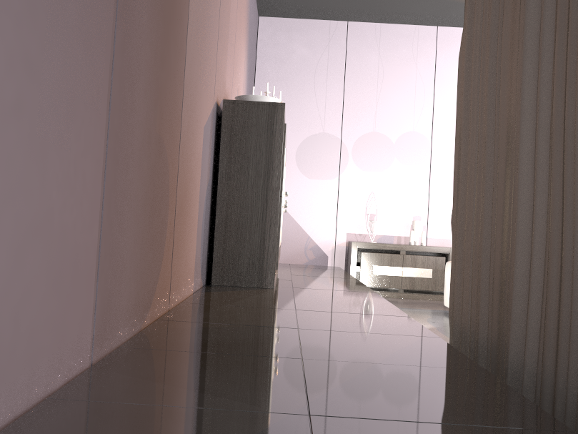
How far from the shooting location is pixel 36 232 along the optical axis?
1.11 meters

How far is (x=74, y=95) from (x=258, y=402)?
0.72 metres

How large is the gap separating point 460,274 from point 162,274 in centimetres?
118

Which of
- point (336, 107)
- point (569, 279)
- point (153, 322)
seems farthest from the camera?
point (336, 107)

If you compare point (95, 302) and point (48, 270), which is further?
point (95, 302)

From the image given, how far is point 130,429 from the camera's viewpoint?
1.05 metres

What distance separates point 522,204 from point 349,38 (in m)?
5.46

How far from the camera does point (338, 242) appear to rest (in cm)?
699

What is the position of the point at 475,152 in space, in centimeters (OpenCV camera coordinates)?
(72, -25, 247)

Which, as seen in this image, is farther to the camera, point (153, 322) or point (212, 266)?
point (212, 266)

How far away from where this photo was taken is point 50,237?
3.88ft

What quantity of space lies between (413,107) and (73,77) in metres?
6.12

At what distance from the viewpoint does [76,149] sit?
50.9 inches

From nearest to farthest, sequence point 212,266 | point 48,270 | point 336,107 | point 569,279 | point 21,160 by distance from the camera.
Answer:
point 21,160 < point 48,270 < point 569,279 < point 212,266 < point 336,107

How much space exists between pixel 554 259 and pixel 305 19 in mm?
5840

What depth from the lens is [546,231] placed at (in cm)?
177

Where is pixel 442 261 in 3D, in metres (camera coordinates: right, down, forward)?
(1.58, 0.46, 6.57)

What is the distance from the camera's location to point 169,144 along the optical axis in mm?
2301

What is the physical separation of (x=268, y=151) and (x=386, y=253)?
3263mm

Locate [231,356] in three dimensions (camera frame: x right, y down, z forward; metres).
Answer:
(-0.15, 0.37, 1.69)

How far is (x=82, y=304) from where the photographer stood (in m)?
1.40

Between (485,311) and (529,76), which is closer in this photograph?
(529,76)

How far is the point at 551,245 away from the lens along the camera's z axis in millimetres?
1709
